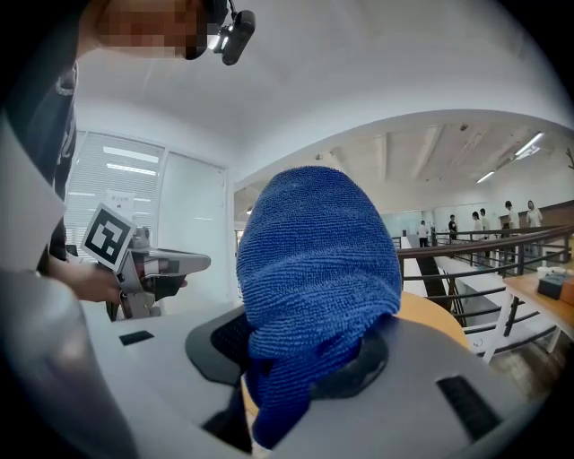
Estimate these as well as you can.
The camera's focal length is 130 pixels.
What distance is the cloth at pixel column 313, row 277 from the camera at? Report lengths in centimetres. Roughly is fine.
Around 6 centimetres.
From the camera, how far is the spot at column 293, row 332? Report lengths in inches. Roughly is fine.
Around 2 inches.
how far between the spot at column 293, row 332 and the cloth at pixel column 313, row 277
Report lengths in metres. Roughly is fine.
Around 0.03 metres.
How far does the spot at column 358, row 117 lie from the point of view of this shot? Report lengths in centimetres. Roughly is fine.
Around 99 centimetres.
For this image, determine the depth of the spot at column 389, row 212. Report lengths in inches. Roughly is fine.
Around 167 inches.
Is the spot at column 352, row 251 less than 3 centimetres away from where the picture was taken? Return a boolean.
False
